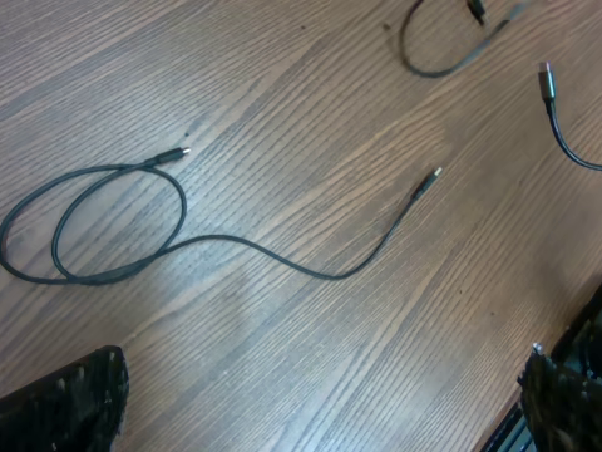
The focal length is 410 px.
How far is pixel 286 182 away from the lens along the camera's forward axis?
0.420 meters

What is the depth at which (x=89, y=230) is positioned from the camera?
36.4 cm

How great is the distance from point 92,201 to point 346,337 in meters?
0.274

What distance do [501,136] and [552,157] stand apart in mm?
93

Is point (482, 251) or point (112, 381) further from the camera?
point (482, 251)

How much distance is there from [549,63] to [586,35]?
0.100 metres

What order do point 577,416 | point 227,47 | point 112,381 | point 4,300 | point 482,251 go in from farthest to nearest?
1. point 482,251
2. point 227,47
3. point 4,300
4. point 112,381
5. point 577,416

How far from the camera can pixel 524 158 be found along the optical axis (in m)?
0.521

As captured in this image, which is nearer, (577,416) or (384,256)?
(577,416)

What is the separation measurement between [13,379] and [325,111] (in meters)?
0.368

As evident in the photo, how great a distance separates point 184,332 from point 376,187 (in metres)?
0.247

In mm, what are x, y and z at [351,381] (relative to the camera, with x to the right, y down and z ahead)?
(54, 163, 424)

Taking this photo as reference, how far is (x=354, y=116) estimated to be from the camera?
45.0 cm

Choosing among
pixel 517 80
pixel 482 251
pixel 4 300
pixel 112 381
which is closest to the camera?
pixel 112 381

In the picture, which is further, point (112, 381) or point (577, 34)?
point (577, 34)

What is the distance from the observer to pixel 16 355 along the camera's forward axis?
341mm

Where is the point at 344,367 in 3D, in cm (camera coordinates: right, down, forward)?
(4.6, 14.7, 42.3)

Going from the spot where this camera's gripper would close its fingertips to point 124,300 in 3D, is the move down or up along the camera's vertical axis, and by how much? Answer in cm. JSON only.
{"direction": "down", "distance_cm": 3.2}

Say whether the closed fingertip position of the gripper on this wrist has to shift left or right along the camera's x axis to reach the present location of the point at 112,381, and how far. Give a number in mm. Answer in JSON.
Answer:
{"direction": "left", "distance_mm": 47}

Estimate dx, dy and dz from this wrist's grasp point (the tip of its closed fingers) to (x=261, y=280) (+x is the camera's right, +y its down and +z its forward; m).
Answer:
(-0.044, 0.020, 0.310)

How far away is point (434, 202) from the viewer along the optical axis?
1.550ft

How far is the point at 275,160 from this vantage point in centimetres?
41.9

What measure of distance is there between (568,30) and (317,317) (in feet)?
1.827

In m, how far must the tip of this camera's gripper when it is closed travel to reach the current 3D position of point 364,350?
0.356

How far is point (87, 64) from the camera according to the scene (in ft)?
1.227

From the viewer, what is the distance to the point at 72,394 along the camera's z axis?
0.255ft

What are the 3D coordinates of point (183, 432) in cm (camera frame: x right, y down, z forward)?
(-10.4, 18.5, 37.2)
